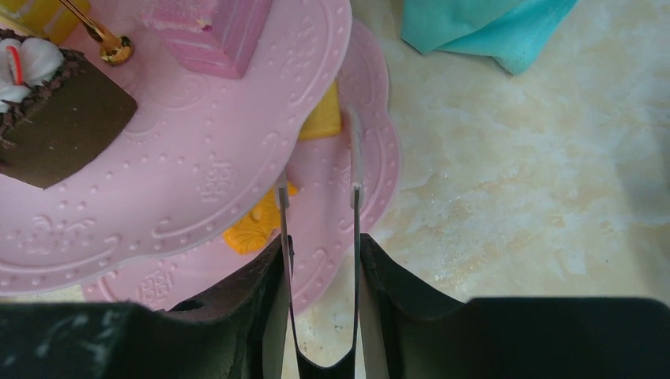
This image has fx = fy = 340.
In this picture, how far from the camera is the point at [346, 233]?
It's roughly 21.2cm from the lens.
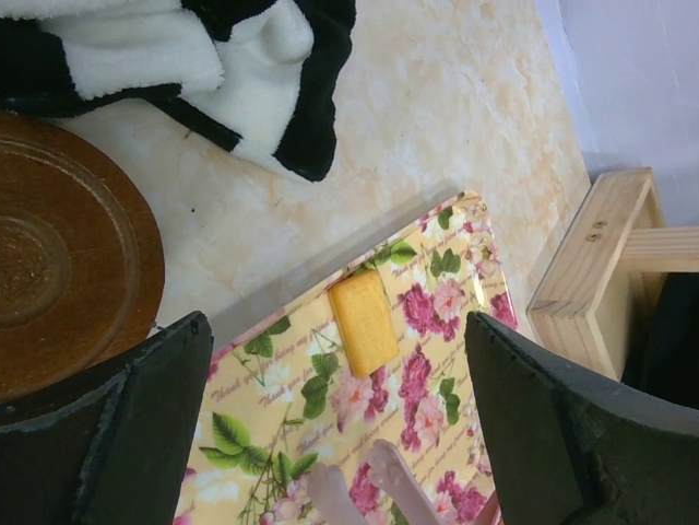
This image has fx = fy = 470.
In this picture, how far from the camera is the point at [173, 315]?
It's roughly 20.7cm from the lens.
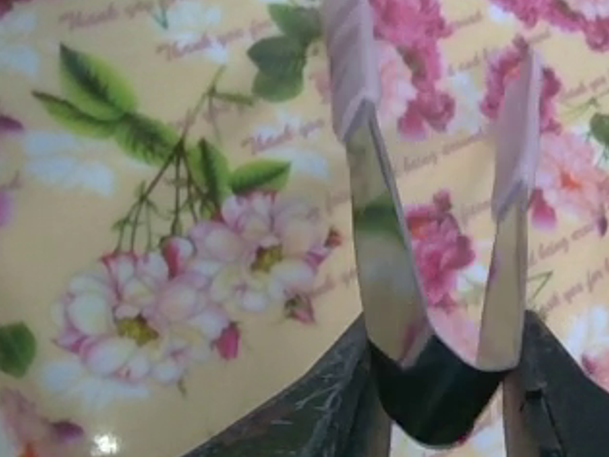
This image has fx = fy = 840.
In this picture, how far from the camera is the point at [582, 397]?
It's roughly 9.6cm from the lens.
